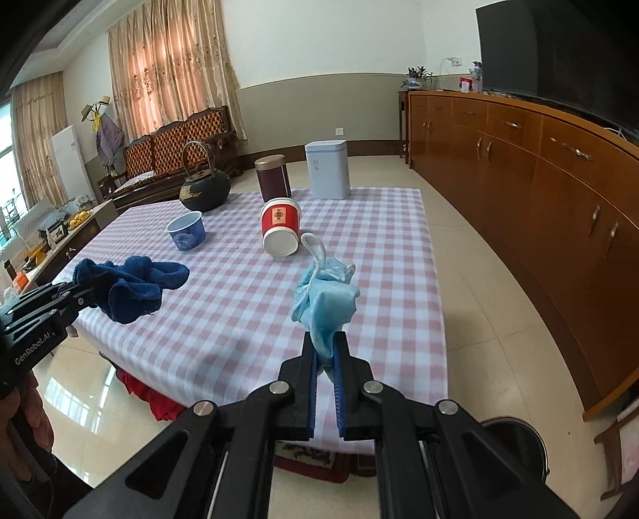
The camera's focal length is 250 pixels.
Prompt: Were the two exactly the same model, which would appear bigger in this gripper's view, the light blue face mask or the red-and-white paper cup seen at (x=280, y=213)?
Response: The light blue face mask.

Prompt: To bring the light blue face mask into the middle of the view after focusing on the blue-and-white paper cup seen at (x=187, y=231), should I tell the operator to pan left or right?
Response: Right.

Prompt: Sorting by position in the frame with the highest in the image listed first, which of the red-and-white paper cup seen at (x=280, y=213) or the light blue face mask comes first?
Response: The red-and-white paper cup.

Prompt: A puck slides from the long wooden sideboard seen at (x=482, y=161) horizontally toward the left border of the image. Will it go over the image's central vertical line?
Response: Yes.

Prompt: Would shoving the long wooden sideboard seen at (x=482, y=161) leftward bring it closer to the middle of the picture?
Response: Yes.

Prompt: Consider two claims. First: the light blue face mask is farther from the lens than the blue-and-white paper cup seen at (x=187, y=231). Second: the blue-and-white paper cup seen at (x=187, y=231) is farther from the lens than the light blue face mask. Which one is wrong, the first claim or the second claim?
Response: The first claim.

